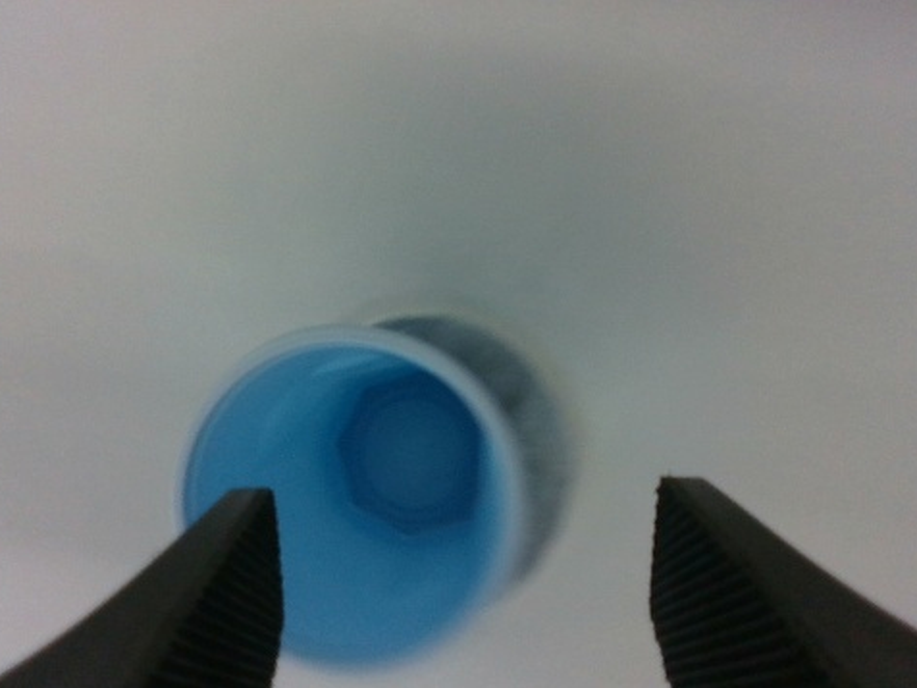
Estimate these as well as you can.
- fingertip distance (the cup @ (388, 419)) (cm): 13.2
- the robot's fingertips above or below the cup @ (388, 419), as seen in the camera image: below
